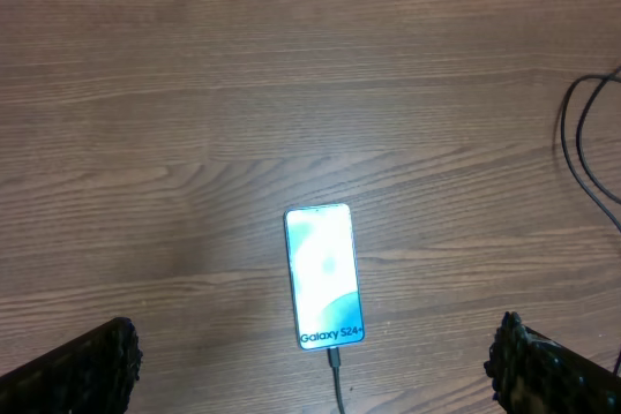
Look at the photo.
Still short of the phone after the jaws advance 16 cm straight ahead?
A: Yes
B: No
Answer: A: Yes
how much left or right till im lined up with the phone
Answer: Right 0.6 cm
